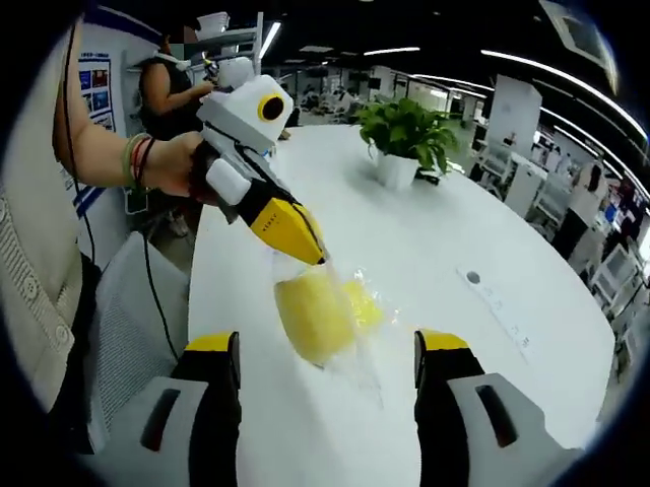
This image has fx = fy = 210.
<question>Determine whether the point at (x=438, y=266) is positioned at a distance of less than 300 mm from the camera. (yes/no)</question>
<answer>no</answer>
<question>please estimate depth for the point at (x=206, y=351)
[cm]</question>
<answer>approx. 7.8 cm</answer>
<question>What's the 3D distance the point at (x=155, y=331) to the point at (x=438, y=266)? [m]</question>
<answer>approx. 0.586 m</answer>
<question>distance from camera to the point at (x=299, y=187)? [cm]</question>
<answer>approx. 71.9 cm</answer>
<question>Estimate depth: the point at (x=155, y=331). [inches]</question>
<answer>approx. 9.9 in</answer>
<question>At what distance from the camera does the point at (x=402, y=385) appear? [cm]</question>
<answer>approx. 25.5 cm</answer>
